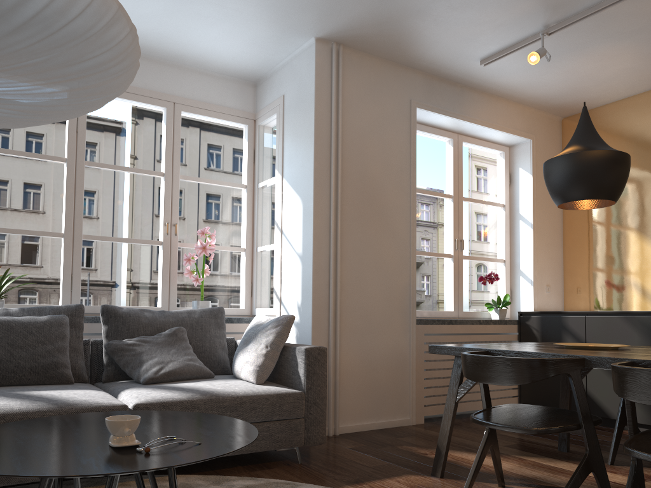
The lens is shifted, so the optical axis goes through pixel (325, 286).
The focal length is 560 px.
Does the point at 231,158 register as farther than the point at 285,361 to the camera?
Yes

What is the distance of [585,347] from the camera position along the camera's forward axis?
8.97 ft

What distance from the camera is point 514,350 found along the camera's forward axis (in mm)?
2551

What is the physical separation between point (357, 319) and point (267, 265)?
26519 millimetres

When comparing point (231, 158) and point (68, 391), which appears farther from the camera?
point (231, 158)

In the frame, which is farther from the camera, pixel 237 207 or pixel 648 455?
pixel 237 207

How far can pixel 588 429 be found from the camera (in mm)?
2241

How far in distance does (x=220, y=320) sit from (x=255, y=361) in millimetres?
701

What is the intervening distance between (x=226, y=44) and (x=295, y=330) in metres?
2.14

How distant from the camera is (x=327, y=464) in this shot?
3123mm

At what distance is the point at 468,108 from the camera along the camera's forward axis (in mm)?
4798

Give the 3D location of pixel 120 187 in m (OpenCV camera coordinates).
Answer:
(-19.78, -9.57, 54.25)

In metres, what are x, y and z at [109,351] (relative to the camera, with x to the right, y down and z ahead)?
(-1.26, 0.38, 3.28)

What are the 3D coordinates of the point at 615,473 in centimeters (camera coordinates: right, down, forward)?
(156, 100, 302)

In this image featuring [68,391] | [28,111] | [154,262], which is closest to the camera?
[28,111]

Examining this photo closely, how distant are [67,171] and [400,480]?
3025 millimetres

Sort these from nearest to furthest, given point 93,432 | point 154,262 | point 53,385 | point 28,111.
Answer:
point 93,432 < point 28,111 < point 53,385 < point 154,262

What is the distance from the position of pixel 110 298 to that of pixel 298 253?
53.5 meters

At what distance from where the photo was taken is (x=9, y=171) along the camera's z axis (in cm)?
5176

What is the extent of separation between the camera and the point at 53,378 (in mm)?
3024

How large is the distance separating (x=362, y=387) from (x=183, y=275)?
50618 millimetres

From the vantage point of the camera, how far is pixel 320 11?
363cm

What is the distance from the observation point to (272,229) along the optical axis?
4848 centimetres
